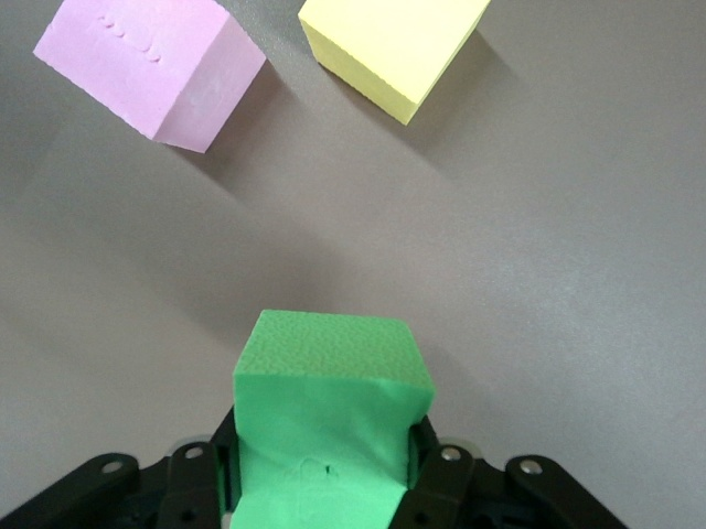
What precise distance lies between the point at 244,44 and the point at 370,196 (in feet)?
0.321

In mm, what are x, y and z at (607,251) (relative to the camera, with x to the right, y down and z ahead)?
(142, -10, 240)

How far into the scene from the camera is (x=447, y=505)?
0.088m

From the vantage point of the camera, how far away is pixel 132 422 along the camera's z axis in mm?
271

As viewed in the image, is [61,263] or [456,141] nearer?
[456,141]

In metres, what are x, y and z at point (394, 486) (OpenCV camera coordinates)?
(0.012, 0.067, 0.132)

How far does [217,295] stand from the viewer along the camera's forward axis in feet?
0.835

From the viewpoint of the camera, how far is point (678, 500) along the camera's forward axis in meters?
0.263

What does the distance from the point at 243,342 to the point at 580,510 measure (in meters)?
0.204

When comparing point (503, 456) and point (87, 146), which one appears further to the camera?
point (503, 456)

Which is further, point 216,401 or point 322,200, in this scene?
point 216,401

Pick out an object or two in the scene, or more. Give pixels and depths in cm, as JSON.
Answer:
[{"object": "green block", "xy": [324, 418], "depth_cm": 12.5}, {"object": "yellow block", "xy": [396, 43], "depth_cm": 17.2}, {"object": "pink block", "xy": [154, 65], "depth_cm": 17.8}]

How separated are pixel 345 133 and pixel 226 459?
175 millimetres

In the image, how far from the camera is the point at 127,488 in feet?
0.346

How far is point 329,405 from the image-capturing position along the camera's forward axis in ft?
0.409

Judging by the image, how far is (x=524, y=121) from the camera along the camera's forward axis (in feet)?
0.756

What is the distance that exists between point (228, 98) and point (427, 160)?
0.363 ft

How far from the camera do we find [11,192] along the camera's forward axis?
25.0 centimetres
